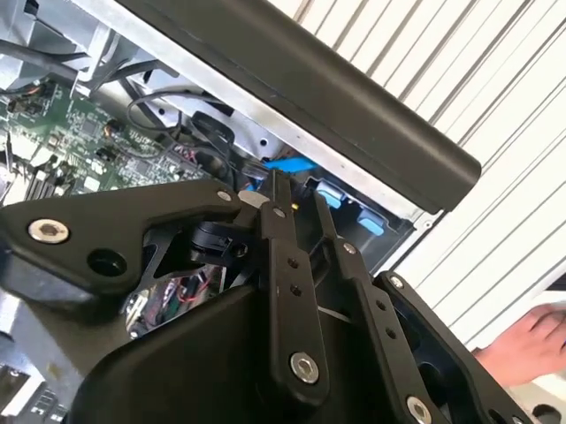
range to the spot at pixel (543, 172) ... 34.6 centimeters.
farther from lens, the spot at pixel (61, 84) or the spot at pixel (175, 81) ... The spot at pixel (61, 84).
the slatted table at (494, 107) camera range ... 32.4 centimeters.
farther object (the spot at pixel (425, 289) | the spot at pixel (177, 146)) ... The spot at pixel (425, 289).
